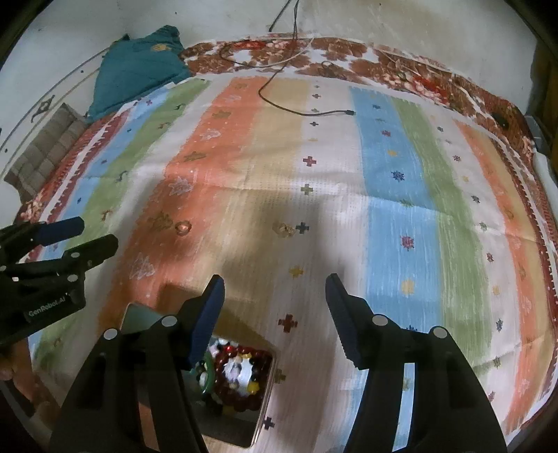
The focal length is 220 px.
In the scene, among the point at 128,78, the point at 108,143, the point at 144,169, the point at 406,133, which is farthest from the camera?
the point at 128,78

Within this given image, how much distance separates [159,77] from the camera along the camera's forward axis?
0.501m

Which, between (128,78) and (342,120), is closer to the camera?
(342,120)

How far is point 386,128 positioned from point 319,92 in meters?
0.183

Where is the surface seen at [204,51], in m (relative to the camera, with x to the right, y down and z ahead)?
(-0.298, -0.716, 0.609)

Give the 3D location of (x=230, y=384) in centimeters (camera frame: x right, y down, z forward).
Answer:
(-4.8, 15.6, 16.8)

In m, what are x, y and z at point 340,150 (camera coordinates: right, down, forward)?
(0.100, -0.126, 0.321)

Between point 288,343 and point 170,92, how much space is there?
2.172 feet

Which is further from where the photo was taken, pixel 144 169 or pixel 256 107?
pixel 256 107

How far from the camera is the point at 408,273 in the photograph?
8.64 inches

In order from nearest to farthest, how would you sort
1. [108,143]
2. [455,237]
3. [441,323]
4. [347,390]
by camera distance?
[347,390]
[441,323]
[455,237]
[108,143]

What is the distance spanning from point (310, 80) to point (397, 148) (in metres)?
0.312

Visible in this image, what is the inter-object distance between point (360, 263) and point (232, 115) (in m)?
0.359

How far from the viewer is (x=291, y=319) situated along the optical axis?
0.205 meters

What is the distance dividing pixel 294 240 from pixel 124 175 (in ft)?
1.095

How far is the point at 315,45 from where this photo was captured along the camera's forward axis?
56.6 cm

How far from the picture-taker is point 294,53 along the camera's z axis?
0.553 meters

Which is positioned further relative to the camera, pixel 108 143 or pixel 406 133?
pixel 108 143

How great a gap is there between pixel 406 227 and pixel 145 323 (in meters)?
0.313

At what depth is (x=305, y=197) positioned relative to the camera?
27.6 cm

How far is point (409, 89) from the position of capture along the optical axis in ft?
1.570

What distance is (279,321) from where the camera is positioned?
205 millimetres

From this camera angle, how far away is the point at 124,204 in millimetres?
283
